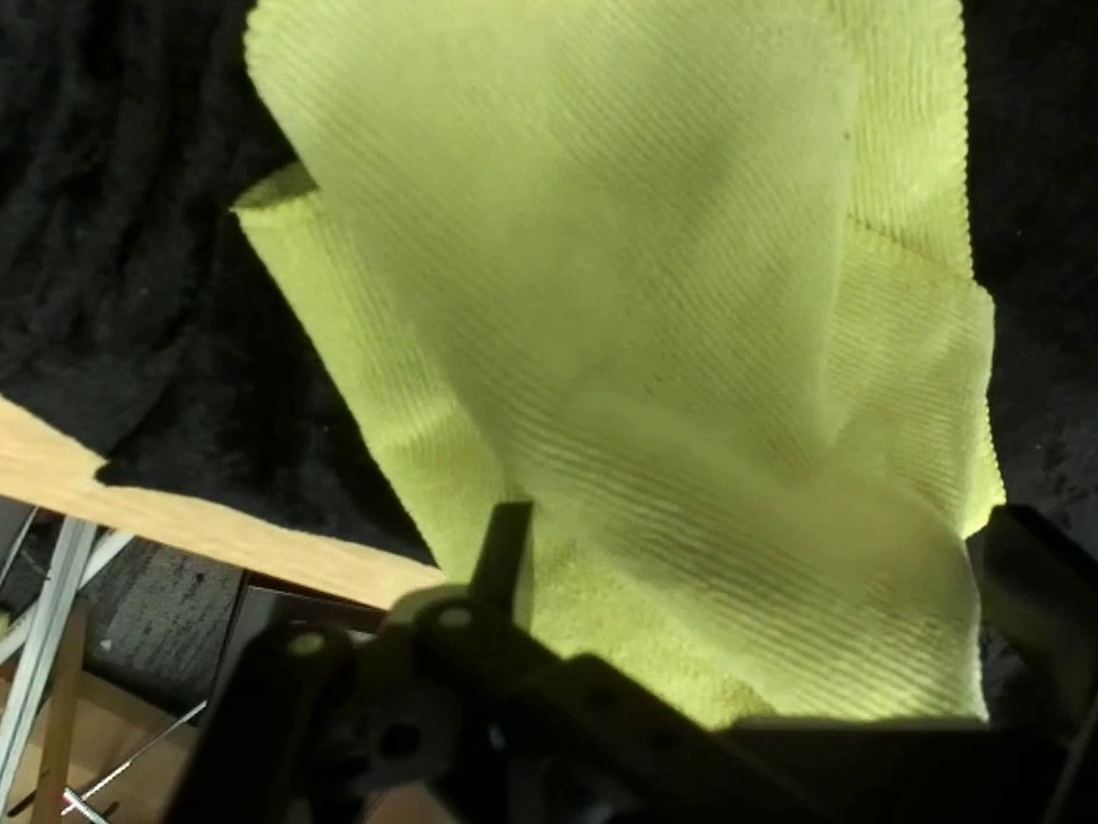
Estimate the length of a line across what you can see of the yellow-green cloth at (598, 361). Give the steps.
Real size ≈ 13.7 cm
Endpoints: (324, 361), (988, 361)
Apparent size = 988 - 324 = 664 px
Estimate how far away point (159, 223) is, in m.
0.16
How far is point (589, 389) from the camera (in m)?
0.15
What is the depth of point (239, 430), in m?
0.19
